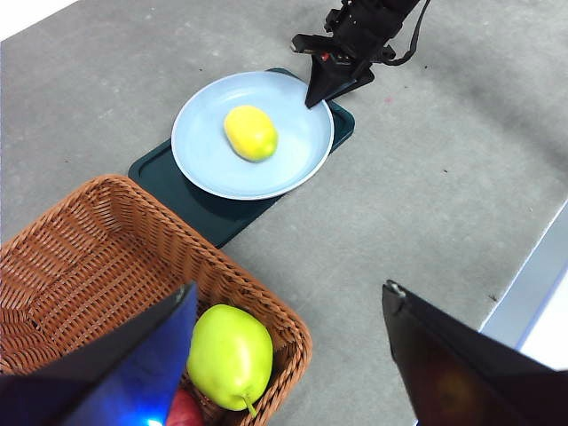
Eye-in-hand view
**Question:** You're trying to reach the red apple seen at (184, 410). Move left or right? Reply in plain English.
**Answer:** In this image, the red apple seen at (184, 410) sits on the gripper's left.

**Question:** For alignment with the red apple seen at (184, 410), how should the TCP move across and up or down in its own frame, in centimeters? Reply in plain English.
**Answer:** Aligning the claw with the red apple seen at (184, 410) in the gripper's own frame takes 8.1 cm left and 17.8 cm down.

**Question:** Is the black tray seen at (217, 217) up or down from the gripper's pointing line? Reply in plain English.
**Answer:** In the tool frame, the vertical direction toward the black tray seen at (217, 217) is down.

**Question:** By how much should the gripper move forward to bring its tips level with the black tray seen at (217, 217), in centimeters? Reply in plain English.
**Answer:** Moving straight along its axis, the tool tip reaches the level of the black tray seen at (217, 217) after 32.0 cm.

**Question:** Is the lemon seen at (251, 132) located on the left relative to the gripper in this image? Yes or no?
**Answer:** yes

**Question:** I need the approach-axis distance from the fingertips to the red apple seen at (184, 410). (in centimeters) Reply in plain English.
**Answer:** Ignoring sideways offset, the red apple seen at (184, 410) is ahead of the fingertips along the gripper's axis by 12.3 cm.

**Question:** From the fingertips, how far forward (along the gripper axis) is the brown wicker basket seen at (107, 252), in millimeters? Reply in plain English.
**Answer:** In the pointing direction, the distance still to close between the jaws and the brown wicker basket seen at (107, 252) is 284 mm.

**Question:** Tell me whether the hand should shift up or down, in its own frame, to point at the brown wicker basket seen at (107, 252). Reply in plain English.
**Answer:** For pointing at the brown wicker basket seen at (107, 252), the required vertical shift in the tool frame is down.

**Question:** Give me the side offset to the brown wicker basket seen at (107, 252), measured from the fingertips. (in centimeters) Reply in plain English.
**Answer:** The left/right gap between the gripper fingers and the brown wicker basket seen at (107, 252) measures 20.0 cm left.

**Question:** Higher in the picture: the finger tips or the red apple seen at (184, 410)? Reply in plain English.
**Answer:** The finger tips are higher in the picture.

